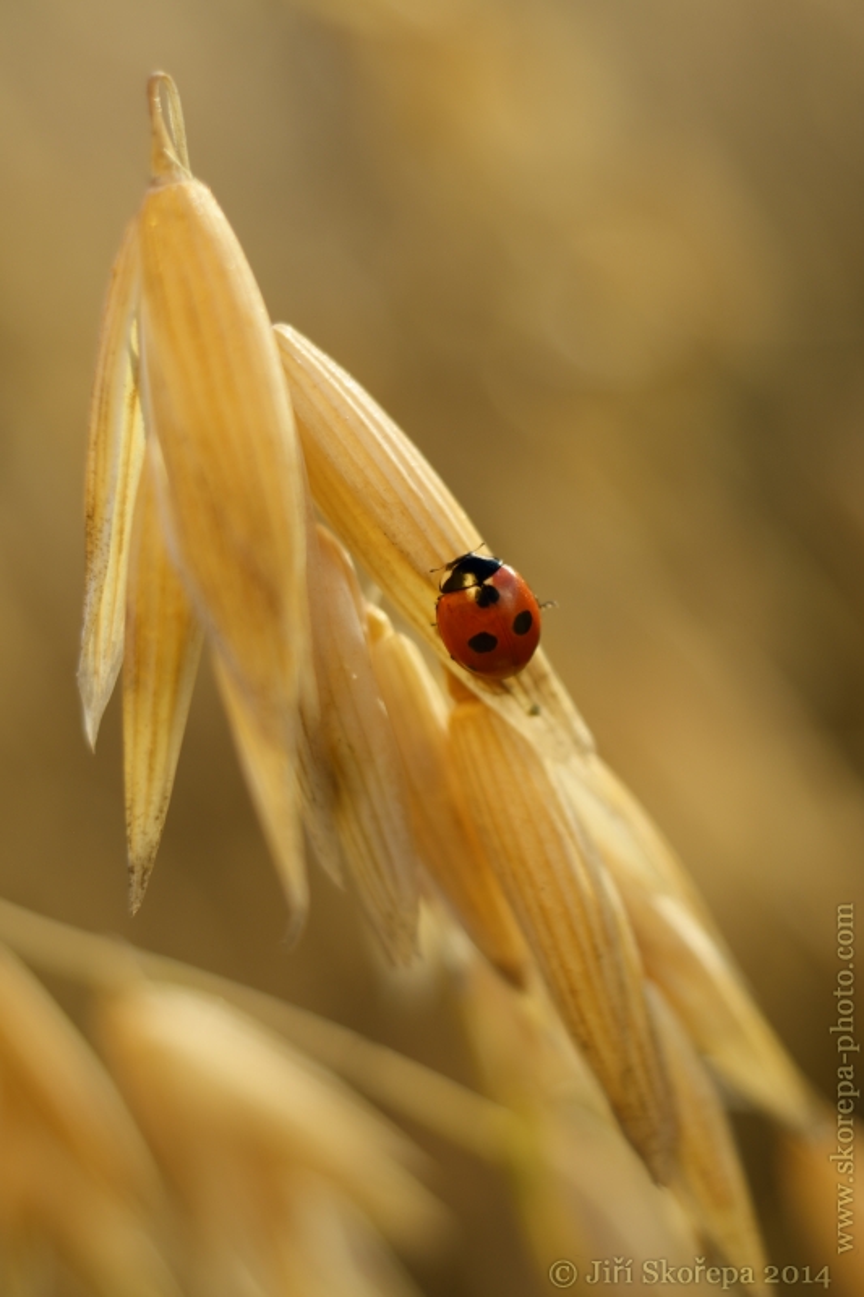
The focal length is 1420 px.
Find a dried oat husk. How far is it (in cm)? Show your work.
Position in the image: (203, 488)
Endpoints: (158, 73), (294, 916)
Apparent size = √((294 - 158)² + (916 - 73)²) = 854 px
Real size ≈ 3.0 cm
Distance = focal length × real size / apparent size = 1420 × 3.0 / 854 = 5.0 cm
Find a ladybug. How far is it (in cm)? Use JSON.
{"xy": [487, 616], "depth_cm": 5.7}
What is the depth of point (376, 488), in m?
0.054
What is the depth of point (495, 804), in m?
0.058
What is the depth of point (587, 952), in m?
0.058
